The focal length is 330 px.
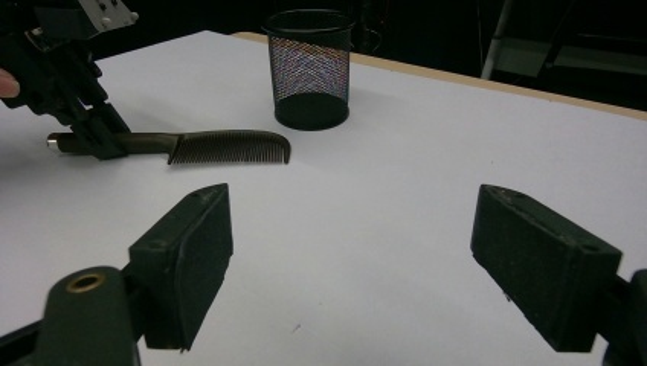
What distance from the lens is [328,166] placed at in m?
0.294

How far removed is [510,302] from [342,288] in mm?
96

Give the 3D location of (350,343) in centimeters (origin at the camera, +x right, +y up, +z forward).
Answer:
(1.4, -8.4, 17.2)

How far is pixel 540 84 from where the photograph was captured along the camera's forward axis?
0.953 m

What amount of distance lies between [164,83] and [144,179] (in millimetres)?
219

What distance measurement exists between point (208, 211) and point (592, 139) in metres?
0.386

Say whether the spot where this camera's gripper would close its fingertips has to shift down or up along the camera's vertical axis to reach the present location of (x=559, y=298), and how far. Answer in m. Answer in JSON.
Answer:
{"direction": "down", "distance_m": 0.017}

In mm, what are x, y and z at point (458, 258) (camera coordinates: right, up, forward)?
(88, -49, 214)

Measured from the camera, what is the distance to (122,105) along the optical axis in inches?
15.39

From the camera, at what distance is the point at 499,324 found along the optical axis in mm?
179

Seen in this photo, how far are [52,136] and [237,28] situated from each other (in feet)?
4.588

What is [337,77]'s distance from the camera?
318 millimetres

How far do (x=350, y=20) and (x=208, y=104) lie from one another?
7.46 inches

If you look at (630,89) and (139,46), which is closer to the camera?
(630,89)

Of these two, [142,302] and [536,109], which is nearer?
[142,302]

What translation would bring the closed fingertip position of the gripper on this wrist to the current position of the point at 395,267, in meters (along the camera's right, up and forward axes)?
(0.037, -0.047, 0.097)

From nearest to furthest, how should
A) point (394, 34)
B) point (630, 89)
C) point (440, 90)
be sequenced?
point (440, 90)
point (630, 89)
point (394, 34)

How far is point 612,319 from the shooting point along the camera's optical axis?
0.062m

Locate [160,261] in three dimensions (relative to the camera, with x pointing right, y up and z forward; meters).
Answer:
(-0.030, -0.015, 0.062)

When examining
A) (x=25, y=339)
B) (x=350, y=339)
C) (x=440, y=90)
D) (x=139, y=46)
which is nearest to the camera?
(x=25, y=339)

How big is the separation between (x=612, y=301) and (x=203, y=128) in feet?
1.139

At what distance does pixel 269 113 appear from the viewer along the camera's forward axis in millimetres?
374

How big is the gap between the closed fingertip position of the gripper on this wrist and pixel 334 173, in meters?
0.175

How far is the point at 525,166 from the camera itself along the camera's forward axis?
0.291 metres

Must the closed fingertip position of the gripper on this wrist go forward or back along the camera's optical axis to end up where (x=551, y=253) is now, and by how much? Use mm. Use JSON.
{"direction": "back", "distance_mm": 43}

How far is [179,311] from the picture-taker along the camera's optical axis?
0.214 feet

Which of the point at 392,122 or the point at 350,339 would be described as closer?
the point at 350,339
